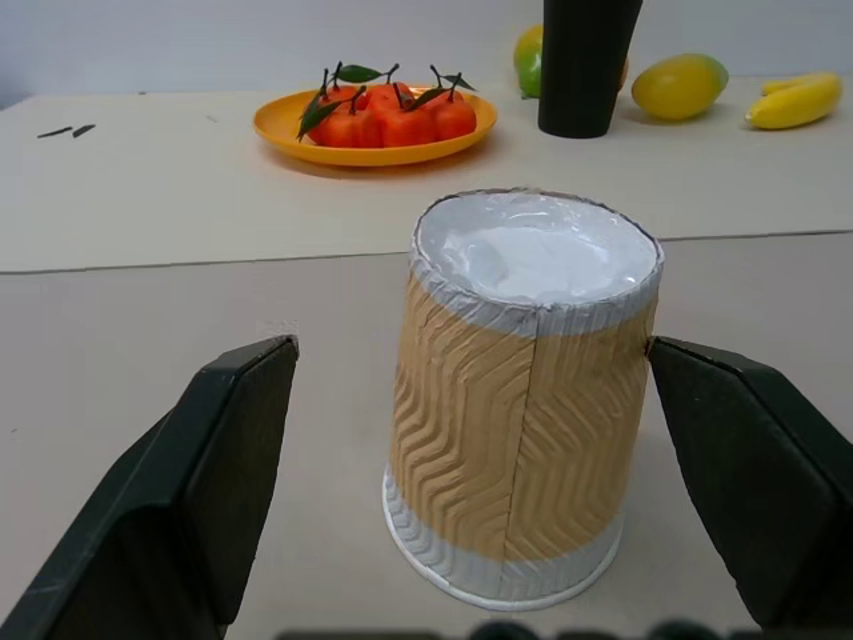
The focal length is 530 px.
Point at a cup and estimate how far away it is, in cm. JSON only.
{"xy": [520, 402], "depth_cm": 10.4}
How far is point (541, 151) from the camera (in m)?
0.410
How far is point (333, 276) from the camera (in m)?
0.251
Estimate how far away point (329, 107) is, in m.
0.365
